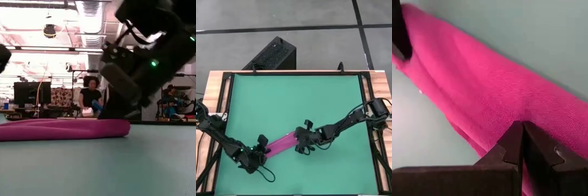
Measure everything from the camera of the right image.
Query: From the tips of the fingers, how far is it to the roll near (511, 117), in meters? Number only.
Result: 0.01
